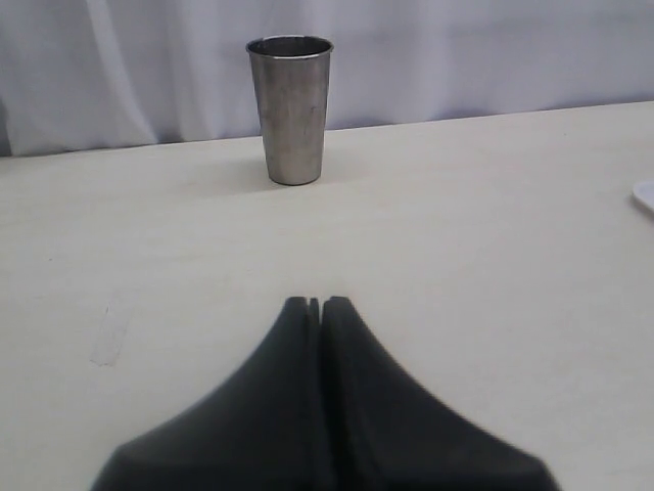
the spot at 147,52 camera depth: 59.2 cm.
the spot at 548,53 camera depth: 70.0 cm.
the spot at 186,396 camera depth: 31.6 cm.
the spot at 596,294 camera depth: 39.3 cm.
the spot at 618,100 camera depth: 76.7 cm.
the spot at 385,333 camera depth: 35.8 cm.
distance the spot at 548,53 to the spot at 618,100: 15.9 cm.
